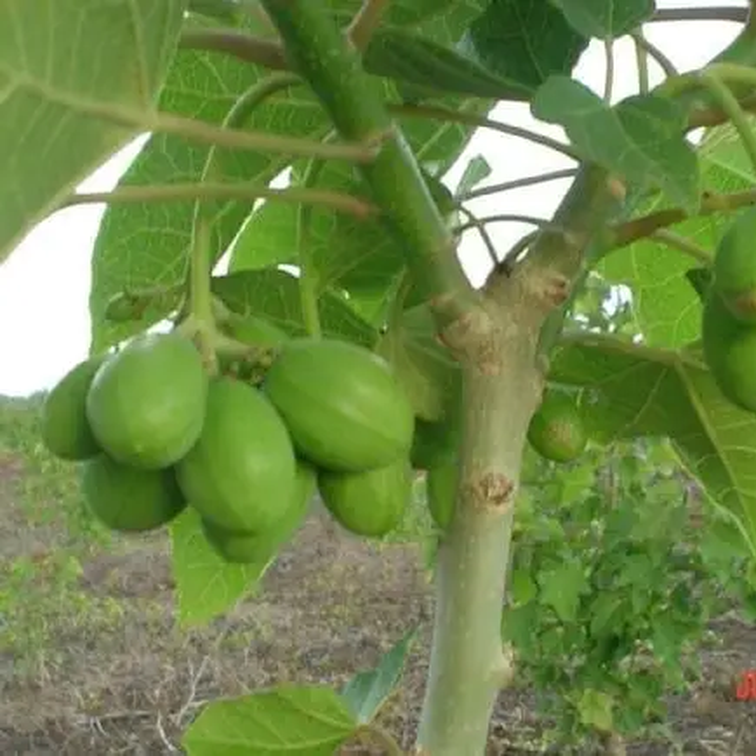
### Can you estimate how far the green fruit at (341,405) is from the thick green stem at (478,555)? I need it in millimetres. Digits only.
47

### Can you estimate how far the cluster of green fruit at (237,440) is from the leaf stem at (204,127)? I need it in millimetres. Digits only.
61

### Can you estimate how far the spot at pixel (237,6) is from the spot at pixel (192,388)? I need it in millimetres. Digits only.
100

### Can you estimate how far the spot at pixel (266,525) is from the spot at pixel (734,334)? I need it in millimetres. Digits only.
101

### Tell me the distance from the camera to the leaf stem at (204,127). I need it in millimetres. Digits only.
437

### Compute the depth of the green fruit at (341,405) in camera coordinates. I need it in millimetres. Digits only.
443

### How far back from the lens is the thick green stem at (478,555)? I need it in millimetres. Digits only.
466

### What distance separates the cluster of green fruit at (237,440) from the camera? I need it in millimetres. Digits only.
438

